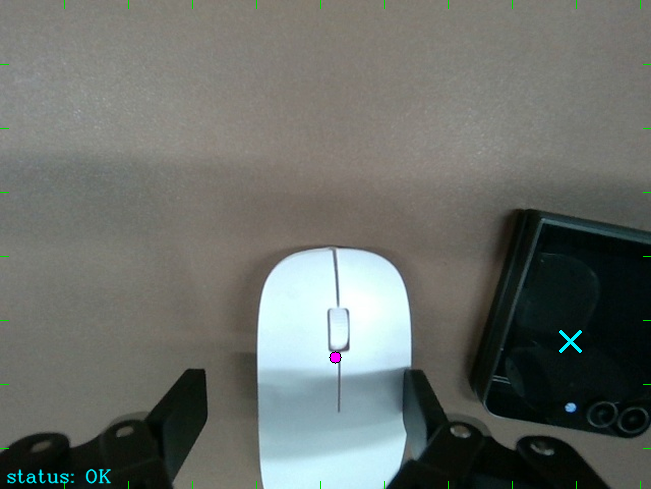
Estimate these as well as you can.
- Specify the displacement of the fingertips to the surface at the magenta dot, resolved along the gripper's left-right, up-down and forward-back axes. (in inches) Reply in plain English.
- 0.5 inches to the right, 1.0 inches up and 0.8 inches back, relative to the hand.
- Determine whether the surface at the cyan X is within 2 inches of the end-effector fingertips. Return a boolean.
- False
